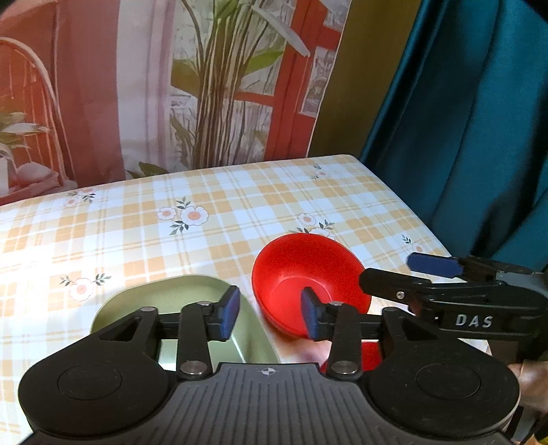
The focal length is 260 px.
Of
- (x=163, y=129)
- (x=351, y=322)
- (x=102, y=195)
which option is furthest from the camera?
(x=163, y=129)

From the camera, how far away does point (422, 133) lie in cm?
42.9

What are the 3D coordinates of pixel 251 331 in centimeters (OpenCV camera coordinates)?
(-1.5, 8.8, 21.2)

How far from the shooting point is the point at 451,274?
0.558 feet

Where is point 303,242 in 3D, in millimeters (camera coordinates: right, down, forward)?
(37, 12, 276)

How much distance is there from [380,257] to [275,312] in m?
0.187

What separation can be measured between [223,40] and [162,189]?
0.259 m

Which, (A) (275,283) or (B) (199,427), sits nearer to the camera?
(B) (199,427)

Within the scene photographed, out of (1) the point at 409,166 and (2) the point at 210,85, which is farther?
(1) the point at 409,166

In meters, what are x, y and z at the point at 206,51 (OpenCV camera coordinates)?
(-0.099, -0.289, 0.328)

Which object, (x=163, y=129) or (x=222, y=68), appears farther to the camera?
(x=163, y=129)

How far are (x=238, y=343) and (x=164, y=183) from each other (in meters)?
0.278

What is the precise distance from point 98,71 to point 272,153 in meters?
0.378

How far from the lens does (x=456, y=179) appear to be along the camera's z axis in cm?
34.7

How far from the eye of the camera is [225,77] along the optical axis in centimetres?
37.3

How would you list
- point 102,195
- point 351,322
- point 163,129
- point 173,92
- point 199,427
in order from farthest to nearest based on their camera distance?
point 163,129, point 173,92, point 102,195, point 351,322, point 199,427

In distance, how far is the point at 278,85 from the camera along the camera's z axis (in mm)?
418

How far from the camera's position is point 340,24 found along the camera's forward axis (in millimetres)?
347

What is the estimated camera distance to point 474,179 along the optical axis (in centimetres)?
31.0

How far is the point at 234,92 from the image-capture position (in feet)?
1.318

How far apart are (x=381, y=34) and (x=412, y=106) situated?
193mm

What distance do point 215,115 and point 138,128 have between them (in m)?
0.143

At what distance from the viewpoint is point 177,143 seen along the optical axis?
0.441 metres
